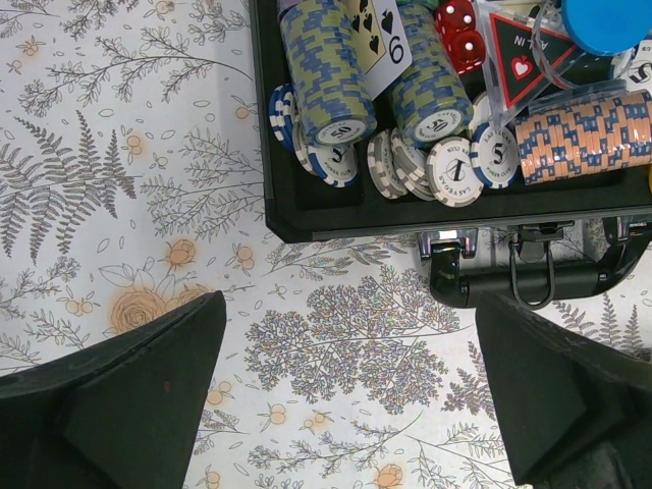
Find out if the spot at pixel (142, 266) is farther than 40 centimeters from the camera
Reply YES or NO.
NO

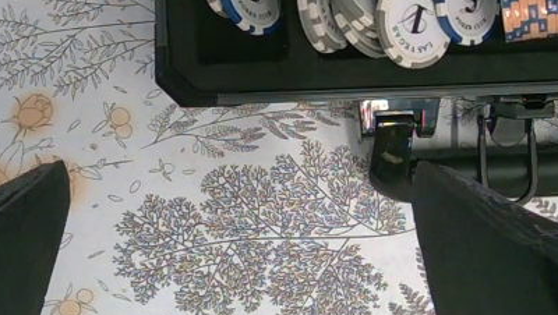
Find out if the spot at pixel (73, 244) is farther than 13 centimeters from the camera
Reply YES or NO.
YES

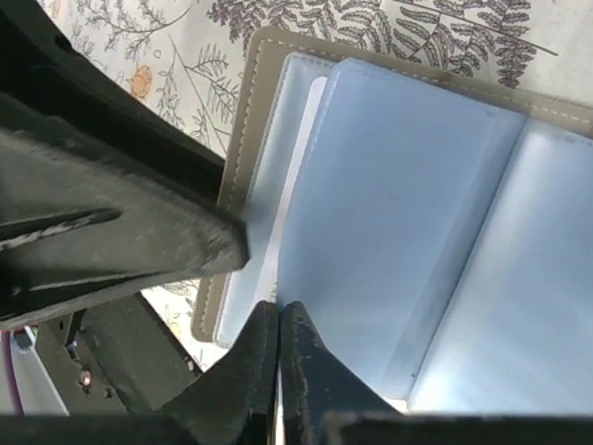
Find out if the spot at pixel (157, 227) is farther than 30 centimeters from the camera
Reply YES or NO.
NO

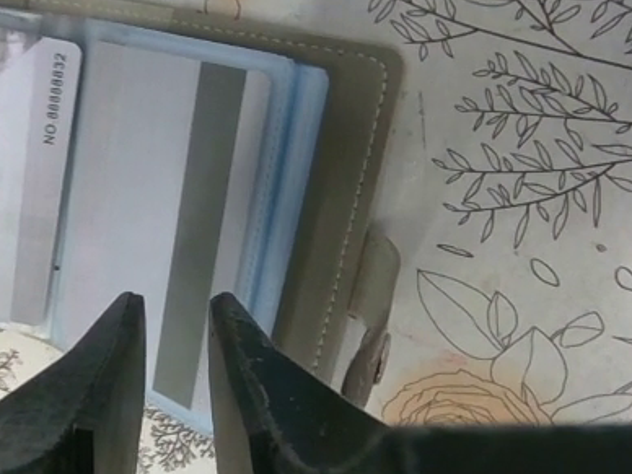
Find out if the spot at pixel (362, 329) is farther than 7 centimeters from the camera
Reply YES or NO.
YES

